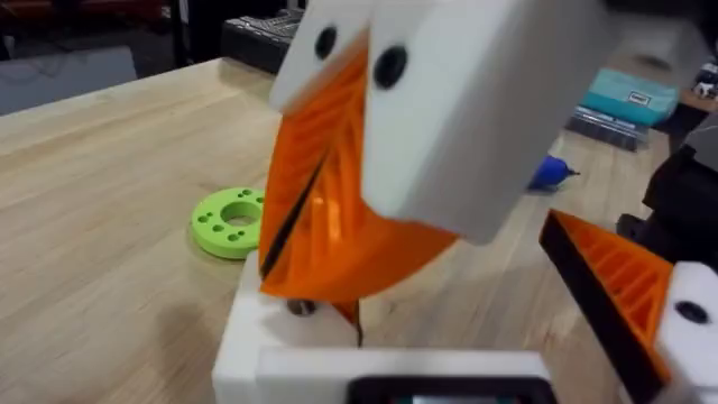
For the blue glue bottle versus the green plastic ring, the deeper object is the blue glue bottle.
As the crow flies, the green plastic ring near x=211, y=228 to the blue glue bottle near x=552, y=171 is 16.6 inches.
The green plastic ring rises 0.8 inches from the tabletop.
